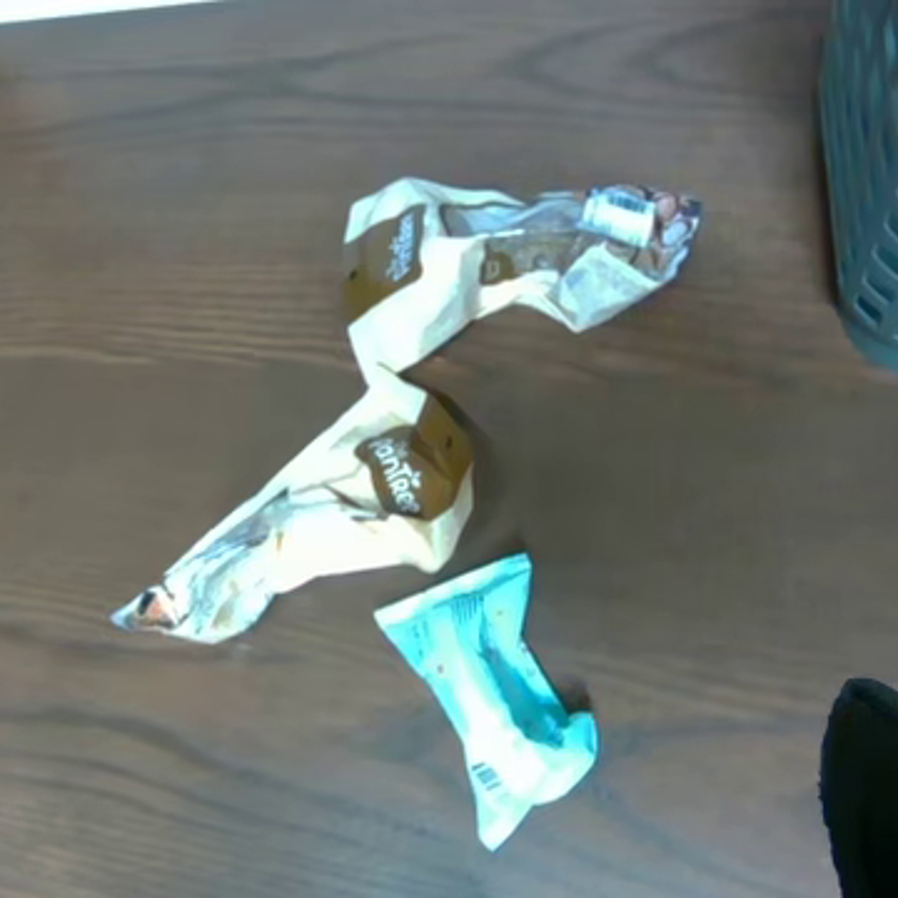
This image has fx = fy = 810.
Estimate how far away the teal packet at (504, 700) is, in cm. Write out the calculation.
True size ≈ 11.4 cm
Edges: (449, 582), (552, 801)
Size in the image = √((552 - 449)² + (801 - 582)²) = 242 px
Distance from the camera = focal length · true size / size in the image = 810 · 11.4 / 242 = 38.2 cm
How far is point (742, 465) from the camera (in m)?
0.437
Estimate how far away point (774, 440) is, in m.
0.438
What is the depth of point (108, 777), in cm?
46.0
